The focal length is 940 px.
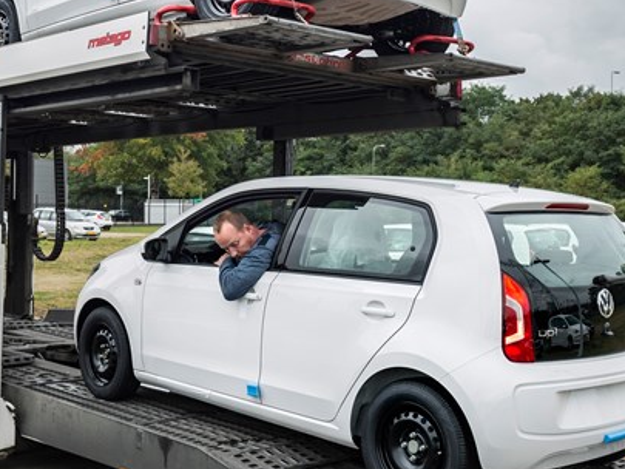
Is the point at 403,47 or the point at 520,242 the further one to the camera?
the point at 403,47

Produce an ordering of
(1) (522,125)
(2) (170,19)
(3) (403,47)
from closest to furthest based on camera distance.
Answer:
(2) (170,19) → (3) (403,47) → (1) (522,125)

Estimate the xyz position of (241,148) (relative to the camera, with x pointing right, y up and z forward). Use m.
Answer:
(-4.33, 5.20, 56.86)

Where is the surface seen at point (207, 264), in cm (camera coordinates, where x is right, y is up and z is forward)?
(-57, -16, 512)

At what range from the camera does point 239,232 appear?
486cm

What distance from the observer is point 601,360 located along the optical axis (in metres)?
4.21

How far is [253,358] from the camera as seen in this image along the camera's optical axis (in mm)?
4713

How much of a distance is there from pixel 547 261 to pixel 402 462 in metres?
1.07

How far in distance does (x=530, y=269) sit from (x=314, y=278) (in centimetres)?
102

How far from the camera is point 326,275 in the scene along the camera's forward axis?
4.50 m

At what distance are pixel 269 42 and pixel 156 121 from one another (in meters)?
3.05

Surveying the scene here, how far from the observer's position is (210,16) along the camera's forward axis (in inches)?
195

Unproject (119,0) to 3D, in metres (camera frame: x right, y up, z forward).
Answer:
(-1.15, 1.39, 5.49)

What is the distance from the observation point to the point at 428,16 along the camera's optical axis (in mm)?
5502

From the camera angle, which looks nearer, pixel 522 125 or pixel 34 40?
pixel 34 40

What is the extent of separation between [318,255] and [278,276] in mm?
237

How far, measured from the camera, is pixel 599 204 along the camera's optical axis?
4.64m

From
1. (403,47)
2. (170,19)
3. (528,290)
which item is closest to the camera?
(528,290)

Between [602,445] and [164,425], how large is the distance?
86.7 inches

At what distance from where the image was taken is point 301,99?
6.37 meters

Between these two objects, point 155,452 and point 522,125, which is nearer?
point 155,452

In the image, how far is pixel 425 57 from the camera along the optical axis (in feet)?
16.8

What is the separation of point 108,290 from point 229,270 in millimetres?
1176
